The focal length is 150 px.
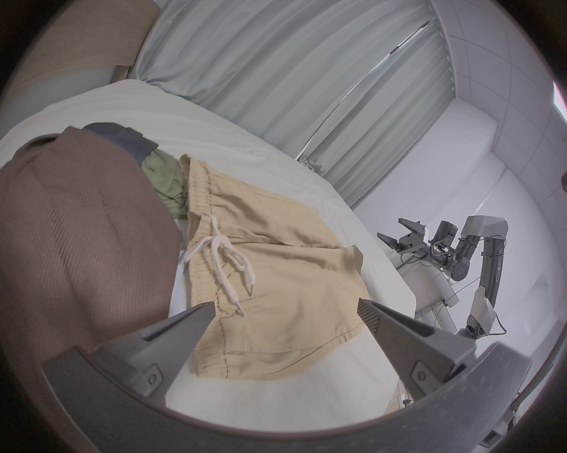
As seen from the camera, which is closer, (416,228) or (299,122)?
(416,228)

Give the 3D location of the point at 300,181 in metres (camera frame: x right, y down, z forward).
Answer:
(0.089, -0.237, 0.785)

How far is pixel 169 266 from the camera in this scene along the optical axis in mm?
131

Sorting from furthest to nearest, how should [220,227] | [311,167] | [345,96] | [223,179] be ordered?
[311,167] → [345,96] → [223,179] → [220,227]

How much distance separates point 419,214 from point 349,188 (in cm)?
107.3

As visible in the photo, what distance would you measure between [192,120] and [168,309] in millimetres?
676

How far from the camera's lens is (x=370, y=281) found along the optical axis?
0.476 m

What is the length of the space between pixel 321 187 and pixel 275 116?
0.650 metres

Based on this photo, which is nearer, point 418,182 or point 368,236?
point 368,236

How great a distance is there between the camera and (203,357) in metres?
0.102

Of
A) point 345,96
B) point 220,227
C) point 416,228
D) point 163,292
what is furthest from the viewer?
point 345,96

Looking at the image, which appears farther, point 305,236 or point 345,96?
point 345,96

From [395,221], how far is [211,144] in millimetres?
2305

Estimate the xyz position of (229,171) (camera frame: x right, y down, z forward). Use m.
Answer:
(-0.144, -0.149, 0.384)

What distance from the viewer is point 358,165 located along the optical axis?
1.630 m

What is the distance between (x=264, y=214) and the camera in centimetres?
22.6

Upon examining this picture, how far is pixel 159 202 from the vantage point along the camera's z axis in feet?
0.529

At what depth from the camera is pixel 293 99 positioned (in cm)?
92.8

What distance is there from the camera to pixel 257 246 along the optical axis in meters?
0.240

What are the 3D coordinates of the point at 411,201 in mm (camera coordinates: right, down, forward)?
(1763, -343, 1704)

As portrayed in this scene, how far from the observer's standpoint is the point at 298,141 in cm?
122.8

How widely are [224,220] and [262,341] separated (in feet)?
0.509

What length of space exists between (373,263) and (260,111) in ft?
3.937
